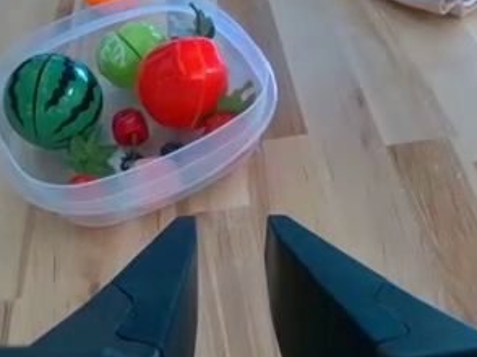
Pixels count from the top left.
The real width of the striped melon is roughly 55 mm.
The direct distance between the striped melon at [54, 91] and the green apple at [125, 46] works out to 57 mm.
